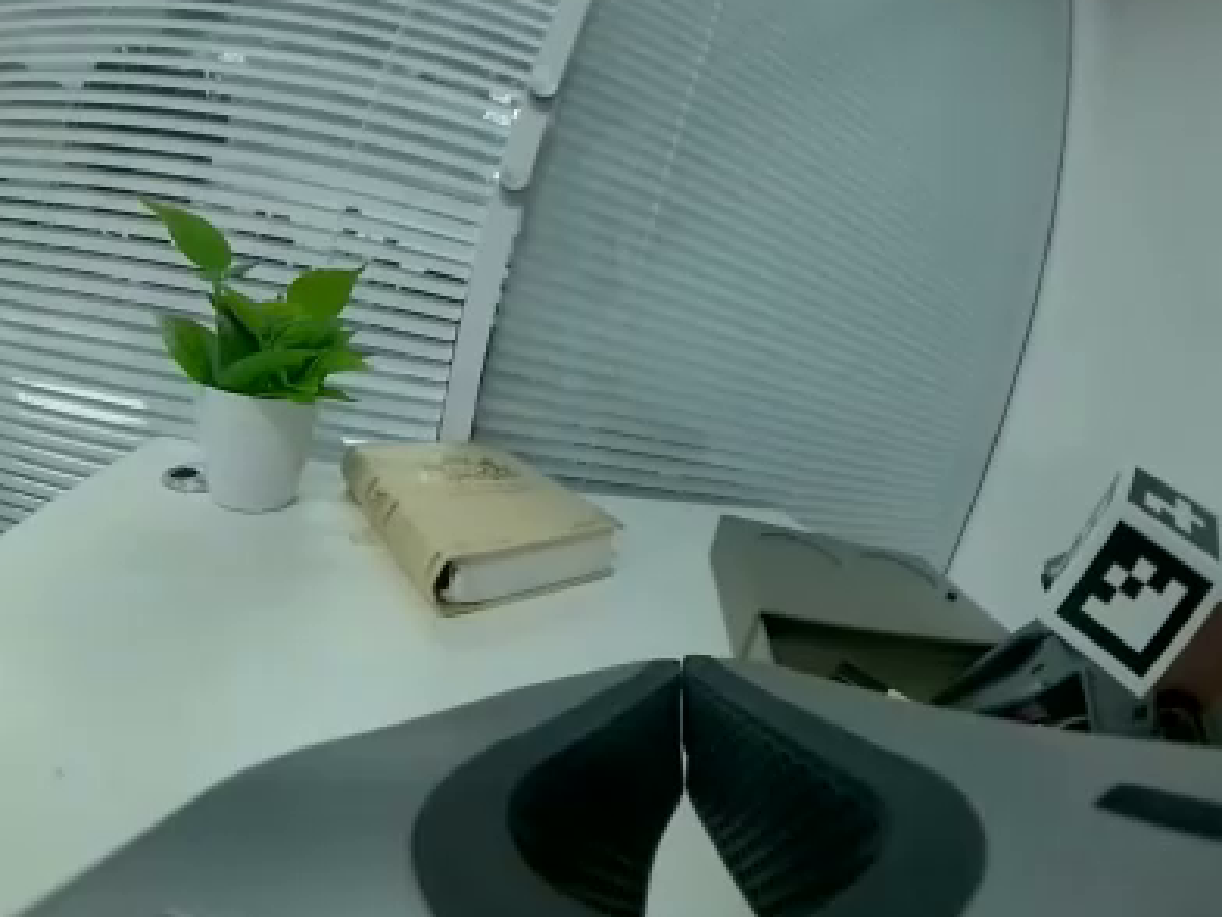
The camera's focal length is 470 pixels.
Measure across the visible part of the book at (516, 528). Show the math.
Actual span ≈ 17.7 cm
Opposite edges: (375, 528), (615, 528)
Span in the image = 615 - 375 = 240 px
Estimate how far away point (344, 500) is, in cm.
35.6
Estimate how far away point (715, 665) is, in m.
0.10
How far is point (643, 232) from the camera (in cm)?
51.5
